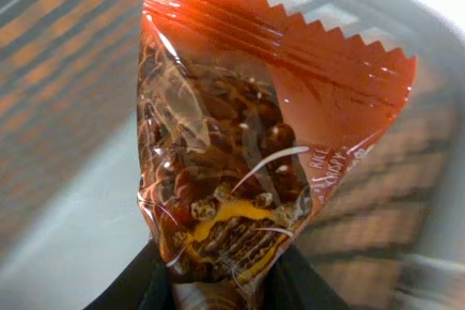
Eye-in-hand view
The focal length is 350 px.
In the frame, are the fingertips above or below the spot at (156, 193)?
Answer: below
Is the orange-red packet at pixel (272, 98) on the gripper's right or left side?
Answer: right
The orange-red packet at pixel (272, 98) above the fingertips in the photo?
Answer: yes
